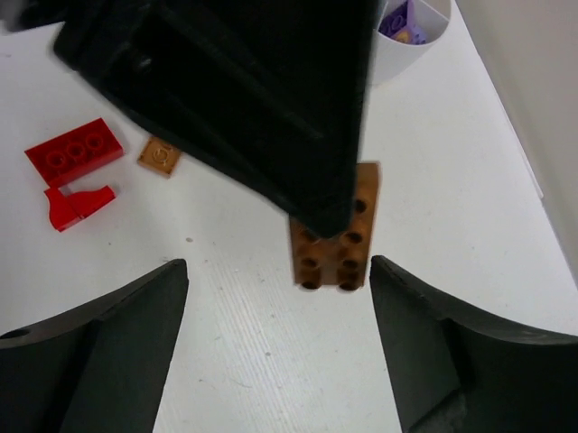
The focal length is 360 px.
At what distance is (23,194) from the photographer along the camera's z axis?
0.286 metres

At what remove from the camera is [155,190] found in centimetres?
32.4

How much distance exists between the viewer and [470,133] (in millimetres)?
492

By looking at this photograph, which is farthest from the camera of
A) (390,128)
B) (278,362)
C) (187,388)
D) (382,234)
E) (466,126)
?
(466,126)

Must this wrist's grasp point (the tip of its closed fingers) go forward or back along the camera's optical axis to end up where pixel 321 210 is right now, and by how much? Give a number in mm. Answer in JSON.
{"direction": "back", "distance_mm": 44}

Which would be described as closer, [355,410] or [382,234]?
[355,410]

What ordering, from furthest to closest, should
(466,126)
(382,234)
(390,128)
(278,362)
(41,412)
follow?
(466,126), (390,128), (382,234), (278,362), (41,412)

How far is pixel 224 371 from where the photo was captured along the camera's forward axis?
0.316 metres

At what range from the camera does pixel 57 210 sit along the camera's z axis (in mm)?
281

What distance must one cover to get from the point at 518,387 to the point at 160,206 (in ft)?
1.023

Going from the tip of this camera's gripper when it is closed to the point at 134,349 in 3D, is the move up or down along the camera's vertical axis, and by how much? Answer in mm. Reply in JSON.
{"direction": "down", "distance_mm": 18}

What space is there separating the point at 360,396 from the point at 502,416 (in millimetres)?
332

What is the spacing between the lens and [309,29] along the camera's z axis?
74 mm

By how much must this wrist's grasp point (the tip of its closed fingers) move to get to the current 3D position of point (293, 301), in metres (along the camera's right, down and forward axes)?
(0.008, 0.062, 0.203)

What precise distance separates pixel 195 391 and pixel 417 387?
26.0 cm

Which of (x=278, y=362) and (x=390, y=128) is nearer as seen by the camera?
(x=278, y=362)

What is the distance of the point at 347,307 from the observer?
372 millimetres

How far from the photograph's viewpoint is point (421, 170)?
0.445m

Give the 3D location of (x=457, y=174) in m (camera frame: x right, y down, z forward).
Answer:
(0.219, -0.059, 0.467)

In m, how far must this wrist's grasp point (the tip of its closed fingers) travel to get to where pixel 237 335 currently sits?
0.202

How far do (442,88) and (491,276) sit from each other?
261 millimetres

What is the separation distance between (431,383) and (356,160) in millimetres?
59

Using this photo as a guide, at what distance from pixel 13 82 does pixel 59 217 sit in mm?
128

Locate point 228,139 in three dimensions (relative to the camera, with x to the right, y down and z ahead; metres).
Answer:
(-0.016, -0.020, 0.090)

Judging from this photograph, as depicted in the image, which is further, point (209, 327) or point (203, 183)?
point (203, 183)

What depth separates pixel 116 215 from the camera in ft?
1.012

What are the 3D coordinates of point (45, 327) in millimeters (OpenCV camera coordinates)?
(-56, 25, 81)
